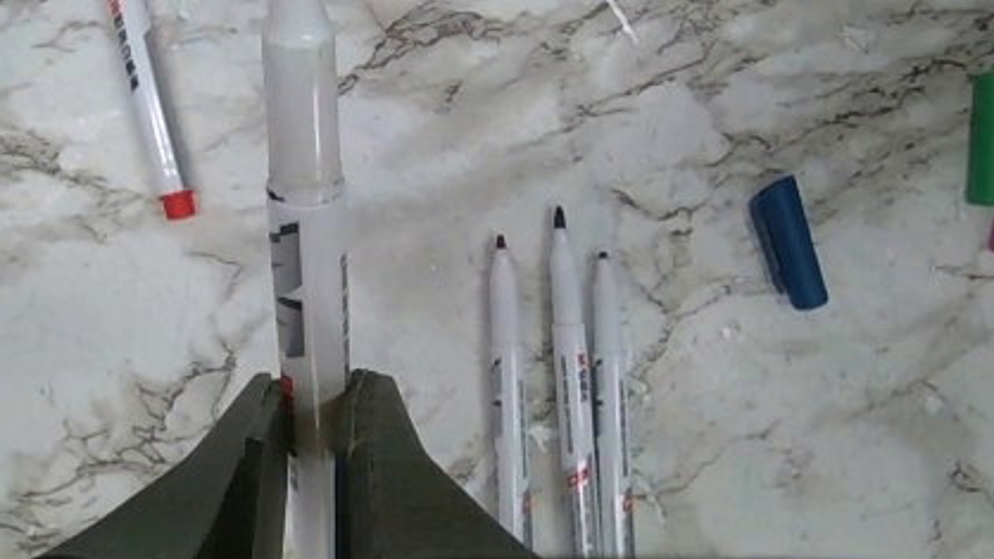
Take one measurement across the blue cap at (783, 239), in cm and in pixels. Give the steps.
True size ~ 4.1 cm
Edge pixels: (769, 185), (803, 311)
Apparent size = sqrt((803 - 769)**2 + (311 - 185)**2) = 131 px
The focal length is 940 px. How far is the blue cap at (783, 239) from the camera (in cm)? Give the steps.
Distance from the camera = focal length * true size / apparent size = 940 * 4.1 / 131 = 29.4 cm
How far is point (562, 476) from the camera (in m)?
0.29
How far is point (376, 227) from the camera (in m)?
0.28
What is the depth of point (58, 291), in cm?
27.7
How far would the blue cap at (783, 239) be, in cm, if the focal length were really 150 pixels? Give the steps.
Distance from the camera = focal length * true size / apparent size = 150 * 4.1 / 131 = 4.7 cm
